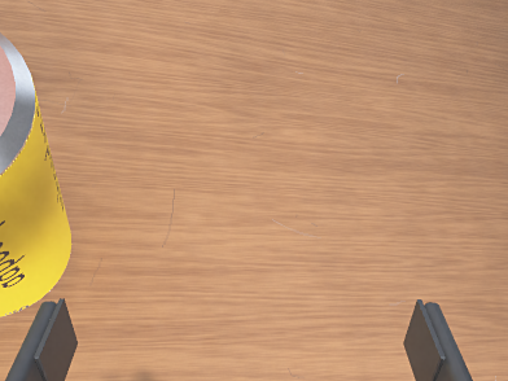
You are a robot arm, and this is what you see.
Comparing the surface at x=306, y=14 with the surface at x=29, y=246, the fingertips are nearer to the surface at x=29, y=246.
